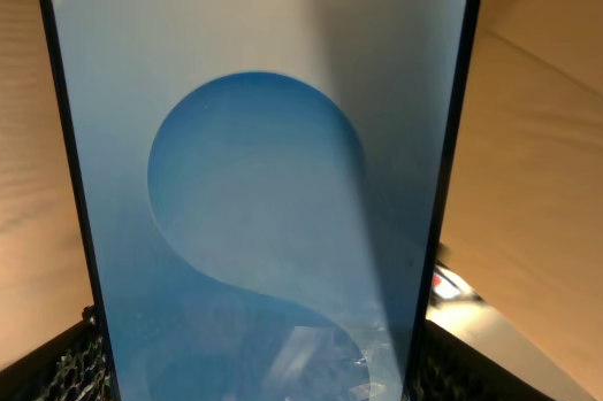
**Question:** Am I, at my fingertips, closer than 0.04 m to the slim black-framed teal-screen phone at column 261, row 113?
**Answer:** No.

